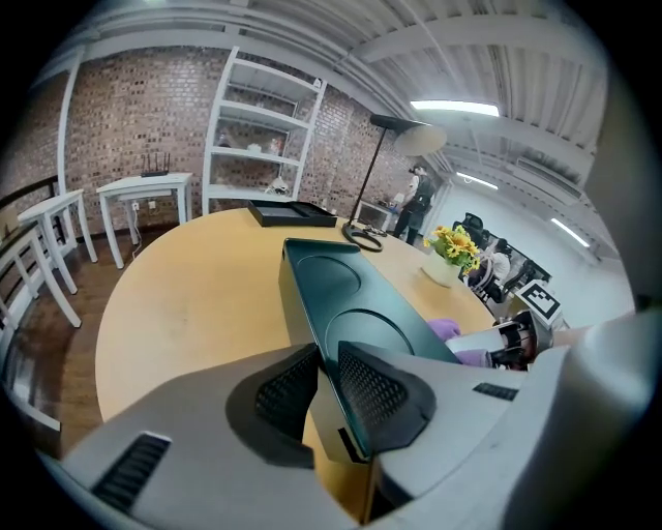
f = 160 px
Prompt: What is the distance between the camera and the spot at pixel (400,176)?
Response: 330 centimetres

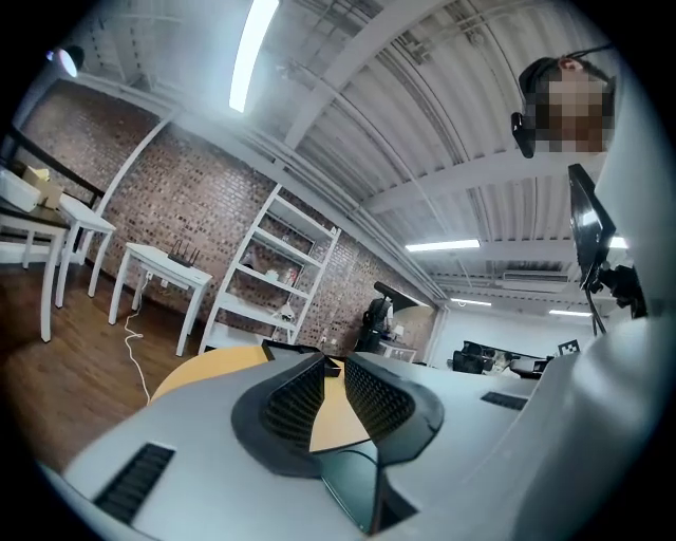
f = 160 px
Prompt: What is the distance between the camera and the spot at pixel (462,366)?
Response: 142 centimetres

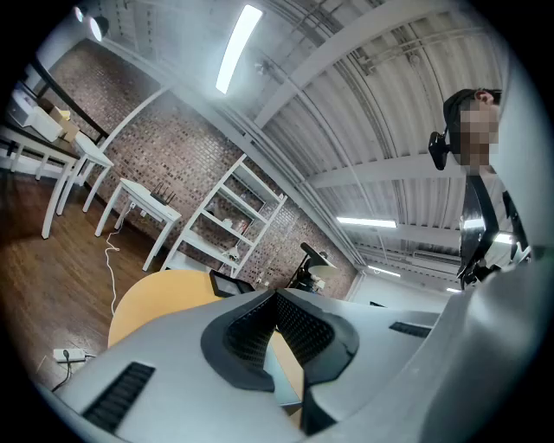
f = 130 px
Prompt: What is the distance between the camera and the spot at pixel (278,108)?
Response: 149 centimetres

